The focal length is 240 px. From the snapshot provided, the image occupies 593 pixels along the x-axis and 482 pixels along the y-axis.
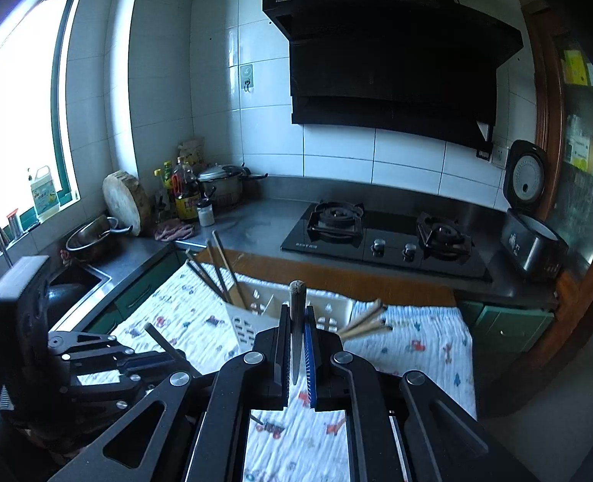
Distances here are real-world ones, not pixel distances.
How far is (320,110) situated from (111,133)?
1042 millimetres

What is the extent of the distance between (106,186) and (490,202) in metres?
1.82

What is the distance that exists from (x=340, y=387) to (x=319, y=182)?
1.09 meters

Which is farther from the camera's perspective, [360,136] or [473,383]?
[360,136]

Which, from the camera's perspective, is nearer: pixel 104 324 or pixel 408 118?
pixel 104 324

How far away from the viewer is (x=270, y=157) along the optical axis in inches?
45.09

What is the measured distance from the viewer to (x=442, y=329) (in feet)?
1.44

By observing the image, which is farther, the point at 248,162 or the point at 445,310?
the point at 248,162

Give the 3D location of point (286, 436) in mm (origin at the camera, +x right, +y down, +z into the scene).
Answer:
(-14, 294, 268)

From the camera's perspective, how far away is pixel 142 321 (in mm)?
468

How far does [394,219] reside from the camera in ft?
3.24

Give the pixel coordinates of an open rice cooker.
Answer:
(528, 223)

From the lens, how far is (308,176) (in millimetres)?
1136

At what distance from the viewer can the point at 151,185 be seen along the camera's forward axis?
975mm

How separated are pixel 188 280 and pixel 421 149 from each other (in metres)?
1.05

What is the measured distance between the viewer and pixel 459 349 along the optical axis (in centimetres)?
38.0

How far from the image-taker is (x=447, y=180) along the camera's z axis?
914 millimetres

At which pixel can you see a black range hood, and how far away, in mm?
(394, 65), 681 mm

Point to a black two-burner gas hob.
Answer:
(386,238)

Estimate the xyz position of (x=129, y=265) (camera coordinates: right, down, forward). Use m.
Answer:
(-0.613, 0.083, 0.708)
